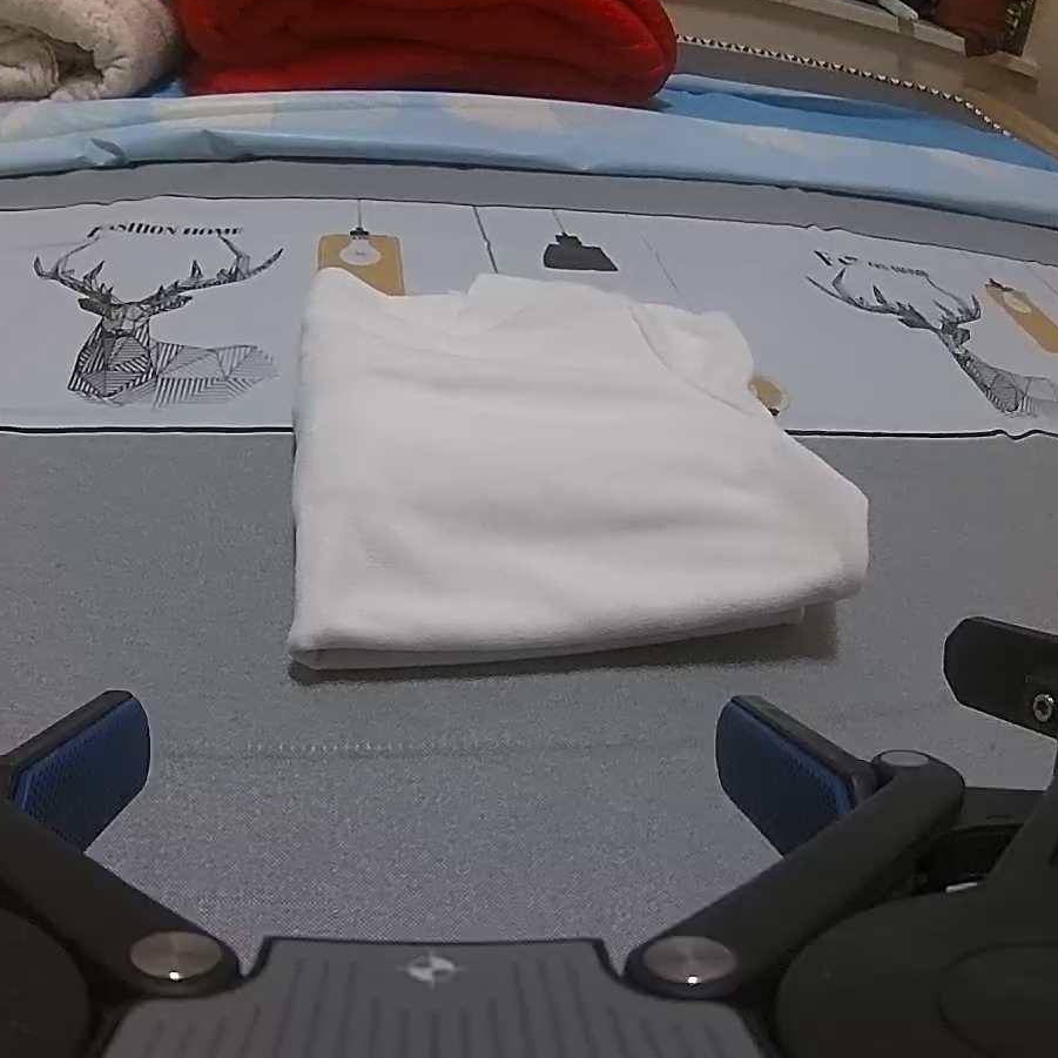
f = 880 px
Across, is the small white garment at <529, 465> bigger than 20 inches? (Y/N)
N
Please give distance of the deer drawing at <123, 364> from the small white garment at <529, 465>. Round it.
about 11 inches
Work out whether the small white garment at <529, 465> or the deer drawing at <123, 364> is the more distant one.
the deer drawing
